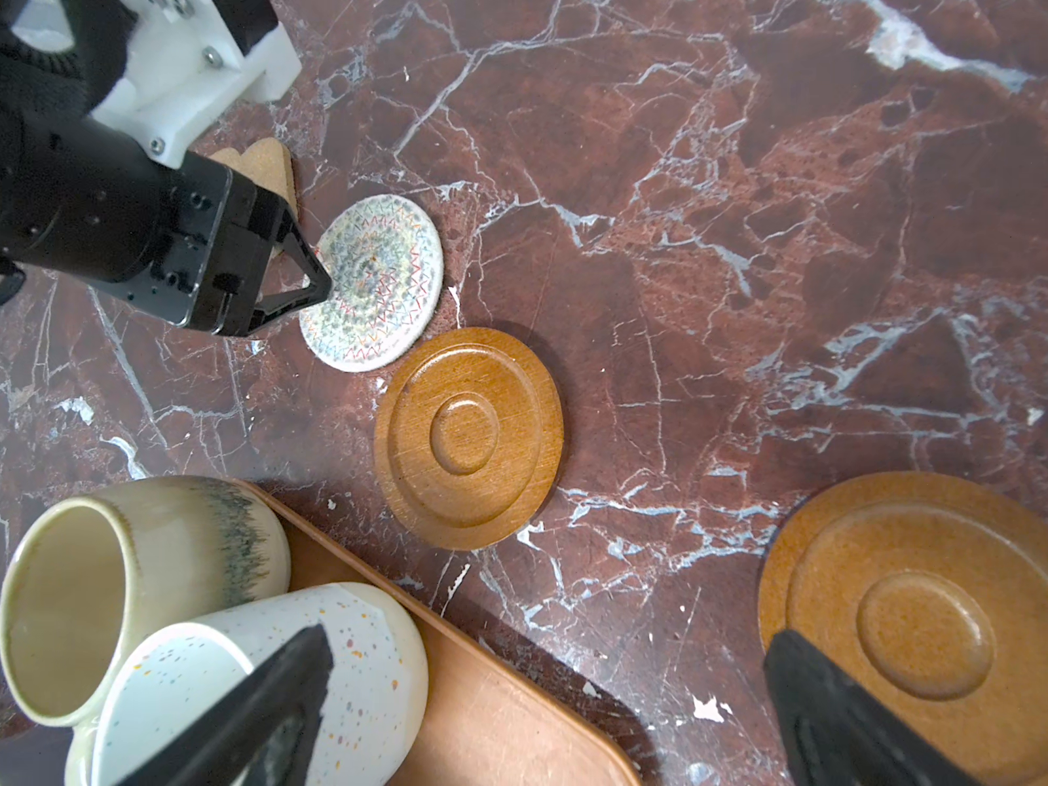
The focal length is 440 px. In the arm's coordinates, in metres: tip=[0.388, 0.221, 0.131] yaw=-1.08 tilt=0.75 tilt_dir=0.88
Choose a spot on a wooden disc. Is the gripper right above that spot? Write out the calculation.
Wooden disc: pixel (943, 626)
Where the gripper would land: (622, 568)
Gap right in the image ~ 0.117 m
Gap up in the image ~ -0.014 m
Image right, in the arm's axes = (cos(yaw), sin(yaw)) = (cos(-1.08), sin(-1.08)) = (0.471, -0.882)
Image up, in the arm's axes = (-sin(yaw), cos(yaw)) = (0.882, 0.471)
Move = gap right * image right + gap up * image up = 0.117 * (0.471, -0.882) + (-0.014) * (0.882, 0.471) = (0.043, -0.110) m
Goal = tip + move = (0.388, 0.221) + (0.043, -0.110) = (0.431, 0.111) m
Length of the move = sqrt(0.043**2 + (-0.110)**2) = 0.118 m
Lined up (within 0.02 m)? 0.118 >= 0.02, so no
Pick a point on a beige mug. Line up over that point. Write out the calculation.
Beige mug: pixel (154, 543)
Where the gripper would land: (622, 568)
Gap right in the image ~ -0.184 m
Gap up in the image ~ 0.013 m
Image right, in the arm's axes = (cos(yaw), sin(yaw)) = (cos(-1.08), sin(-1.08)) = (0.471, -0.882)
Image up, in the arm's axes = (-sin(yaw), cos(yaw)) = (0.882, 0.471)
Move = gap right * image right + gap up * image up = -0.184 * (0.471, -0.882) + 0.013 * (0.882, 0.471) = (-0.075, 0.168) m
Goal = tip + move = (0.388, 0.221) + (-0.075, 0.168) = (0.313, 0.389) m
Length of the move = sqrt((-0.075)**2 + 0.168**2) = 0.184 m
Lined up to begin with (within 0.02 m)? 0.184 >= 0.02, so no
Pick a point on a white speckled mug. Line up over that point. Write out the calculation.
White speckled mug: pixel (372, 652)
Where the gripper would land: (622, 568)
Gap right in the image ~ -0.096 m
Gap up in the image ~ -0.028 m
Image right, in the arm's axes = (cos(yaw), sin(yaw)) = (cos(-1.08), sin(-1.08)) = (0.471, -0.882)
Image up, in the arm's axes = (-sin(yaw), cos(yaw)) = (0.882, 0.471)
Move = gap right * image right + gap up * image up = -0.096 * (0.471, -0.882) + (-0.028) * (0.882, 0.471) = (-0.070, 0.071) m
Goal = tip + move = (0.388, 0.221) + (-0.070, 0.071) = (0.318, 0.292) m
Length of the move = sqrt((-0.070)**2 + 0.071**2) = 0.100 m
Lined up to begin with (within 0.02 m)? 0.100 >= 0.02, so no
